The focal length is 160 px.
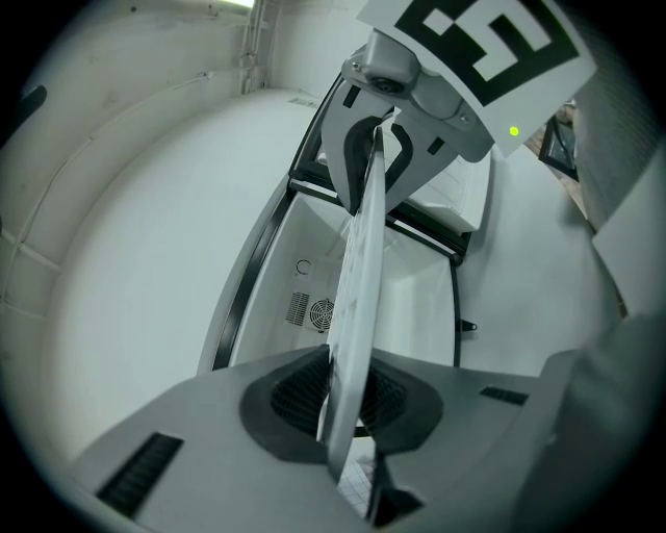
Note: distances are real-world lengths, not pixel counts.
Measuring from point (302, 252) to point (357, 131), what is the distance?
0.419 m

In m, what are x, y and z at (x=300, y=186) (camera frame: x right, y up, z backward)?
(-0.072, 0.159, -0.291)

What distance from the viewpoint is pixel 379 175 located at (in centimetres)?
10.6

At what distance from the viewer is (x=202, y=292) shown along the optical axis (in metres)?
0.464

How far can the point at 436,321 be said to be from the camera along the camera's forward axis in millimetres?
365

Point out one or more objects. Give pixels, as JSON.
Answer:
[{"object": "shelf", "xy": [351, 292]}]

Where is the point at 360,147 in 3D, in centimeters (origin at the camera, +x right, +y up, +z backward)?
(1.9, 9.2, -10.4)

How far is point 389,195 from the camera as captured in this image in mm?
114

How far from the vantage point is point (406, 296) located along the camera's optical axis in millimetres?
505

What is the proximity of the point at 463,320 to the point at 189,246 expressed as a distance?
3.072 ft

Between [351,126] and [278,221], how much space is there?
0.214 metres

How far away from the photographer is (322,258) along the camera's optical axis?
19.61 inches

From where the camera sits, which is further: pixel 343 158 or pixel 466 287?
pixel 466 287

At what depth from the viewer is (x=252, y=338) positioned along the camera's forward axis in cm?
22.0

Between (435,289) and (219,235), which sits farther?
(219,235)

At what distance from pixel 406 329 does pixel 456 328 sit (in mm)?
161

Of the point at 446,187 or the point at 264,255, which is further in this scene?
the point at 446,187

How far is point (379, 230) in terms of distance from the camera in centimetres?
9.4
